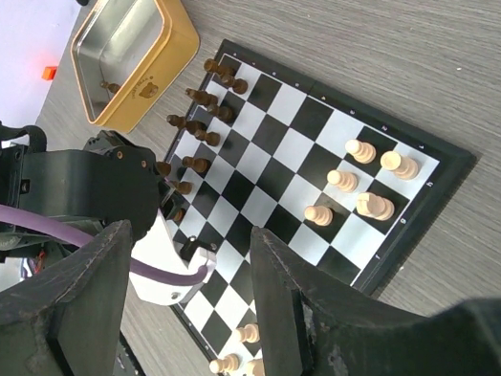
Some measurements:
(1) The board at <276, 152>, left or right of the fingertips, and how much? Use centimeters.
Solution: 7.8 right
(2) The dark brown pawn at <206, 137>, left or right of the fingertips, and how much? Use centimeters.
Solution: 1.3 right
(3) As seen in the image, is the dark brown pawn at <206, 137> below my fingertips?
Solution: no
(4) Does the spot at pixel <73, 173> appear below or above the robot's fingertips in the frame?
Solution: above
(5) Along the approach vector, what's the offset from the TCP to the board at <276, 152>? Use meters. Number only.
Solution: 0.190
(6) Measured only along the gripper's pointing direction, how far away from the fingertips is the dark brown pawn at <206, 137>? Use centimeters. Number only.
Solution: 23.4
